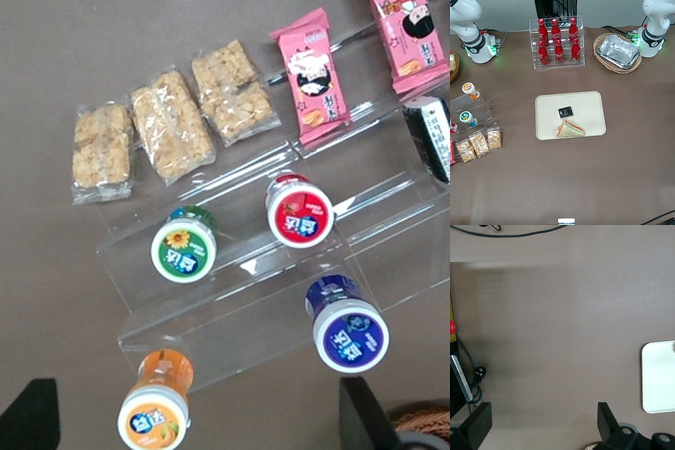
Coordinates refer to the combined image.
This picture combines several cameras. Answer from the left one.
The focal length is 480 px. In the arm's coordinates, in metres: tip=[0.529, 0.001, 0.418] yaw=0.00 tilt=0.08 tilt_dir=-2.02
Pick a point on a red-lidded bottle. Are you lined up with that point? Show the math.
Red-lidded bottle: pixel (299, 213)
Going straight down, the gripper lands at: (239, 191)
Gap right in the image: about 0.055 m
Gap up in the image: about 0.005 m (as if seen from straight overhead; perspective puts the point's pixel below the landing spot)
Image right, in the arm's axes = (cos(yaw), sin(yaw)) = (cos(0.00), sin(0.00)) = (1.000, 0.000)
Image up, in the arm's axes = (-sin(yaw), cos(yaw)) = (0.000, 1.000)
Move = gap right * image right + gap up * image up = 0.055 * (1.000, 0.000) + 0.005 * (0.000, 1.000) = (0.055, 0.005) m
Target = tip + move = (0.529, 0.001) + (0.055, 0.005) = (0.584, 0.006) m
Length of the move = sqrt(0.055^2 + 0.005^2) = 0.055 m
Lined up (within 0.02 m)? 0.055 >= 0.02, so no
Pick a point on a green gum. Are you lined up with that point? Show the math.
Green gum: pixel (184, 250)
Going straight down, the gripper lands at: (239, 191)
Gap right in the image: about -0.044 m
Gap up in the image: about -0.025 m
Image right, in the arm's axes = (cos(yaw), sin(yaw)) = (cos(0.00), sin(0.00)) = (1.000, 0.000)
Image up, in the arm's axes = (-sin(yaw), cos(yaw)) = (0.000, 1.000)
Move = gap right * image right + gap up * image up = -0.044 * (1.000, 0.000) + (-0.025) * (0.000, 1.000) = (-0.044, -0.025) m
Target = tip + move = (0.529, 0.001) + (-0.044, -0.025) = (0.485, -0.024) m
Length of the move = sqrt((-0.044)^2 + (-0.025)^2) = 0.051 m
Lined up (within 0.02 m)? 0.051 >= 0.02, so no
